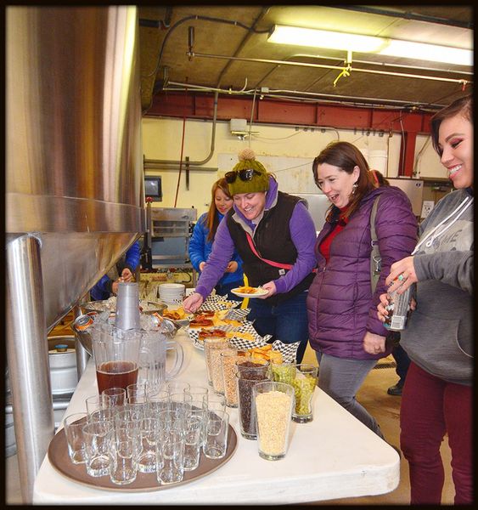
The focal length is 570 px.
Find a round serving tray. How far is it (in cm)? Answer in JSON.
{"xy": [142, 478], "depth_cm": 108.2}
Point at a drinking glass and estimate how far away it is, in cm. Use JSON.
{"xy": [245, 393], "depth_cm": 119.7}
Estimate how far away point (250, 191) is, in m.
1.932
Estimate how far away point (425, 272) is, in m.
1.344
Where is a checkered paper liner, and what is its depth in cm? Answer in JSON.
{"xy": [233, 339], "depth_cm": 154.5}
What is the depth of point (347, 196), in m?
1.689
